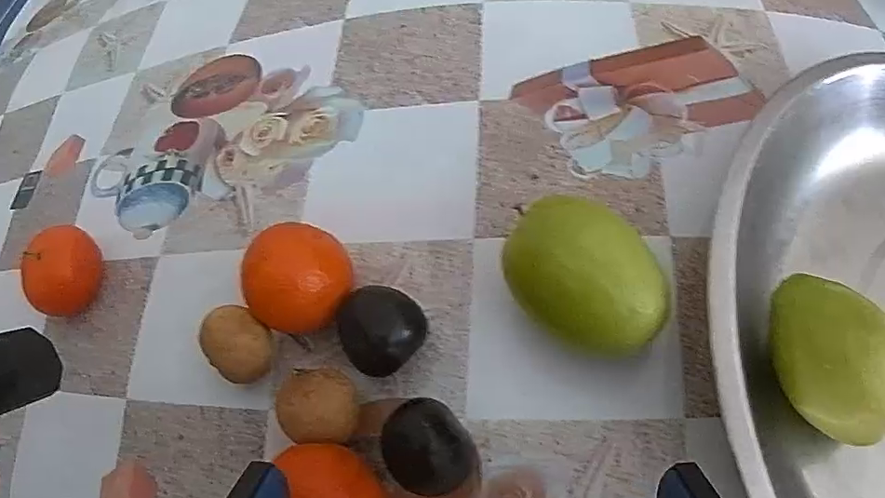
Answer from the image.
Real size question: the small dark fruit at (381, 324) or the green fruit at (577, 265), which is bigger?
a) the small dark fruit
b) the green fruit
b
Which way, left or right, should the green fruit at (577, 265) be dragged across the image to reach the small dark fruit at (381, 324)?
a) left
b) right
a
